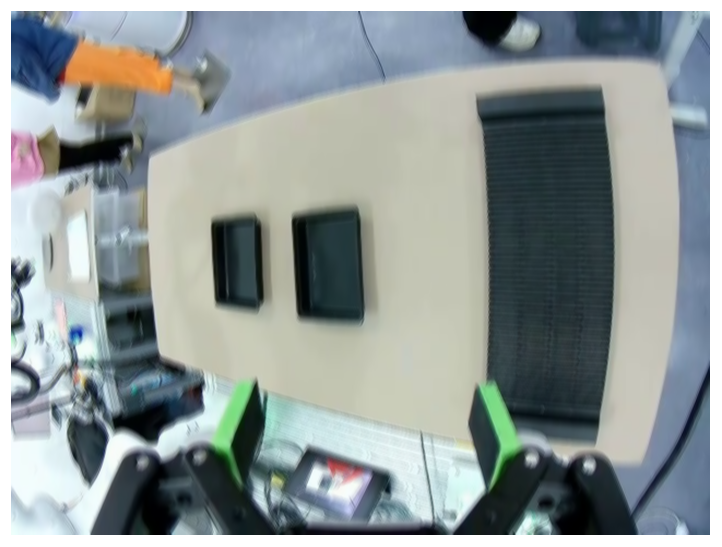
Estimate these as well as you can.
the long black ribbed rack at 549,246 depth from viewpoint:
19 in.
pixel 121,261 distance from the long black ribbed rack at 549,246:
84 in.
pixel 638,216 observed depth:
17 in.
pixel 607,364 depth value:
18 in.
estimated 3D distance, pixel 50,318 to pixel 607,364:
118 in.
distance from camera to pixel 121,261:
75 in.
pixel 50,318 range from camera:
83 in.
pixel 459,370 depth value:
23 in.
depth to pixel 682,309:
41 in.
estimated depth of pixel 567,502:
3 in.
